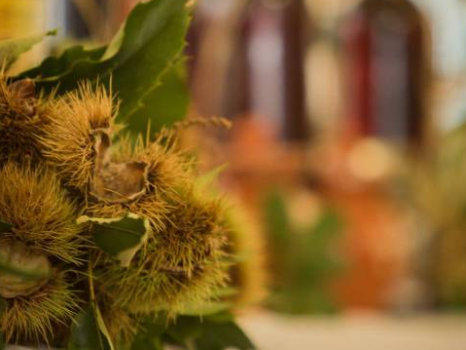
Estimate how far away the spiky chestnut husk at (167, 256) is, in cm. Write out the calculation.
Opposite edges: (117, 306), (220, 204)
Real size ≈ 8.7 cm
Size in the image = √((220 - 117)² + (306 - 204)²) = 145 px
Focal length ≈ 1510 px
Depth = focal length · real size / size in the image = 1510 · 8.7 / 145 = 90.6 cm
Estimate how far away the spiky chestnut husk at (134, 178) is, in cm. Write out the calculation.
Opposite edges: (89, 179), (192, 179)
Real size ≈ 6.2 cm
Size in the image = 192 - 89 = 103 px
Depth = focal length · real size / size in the image = 1510 · 6.2 / 103 = 90.9 cm
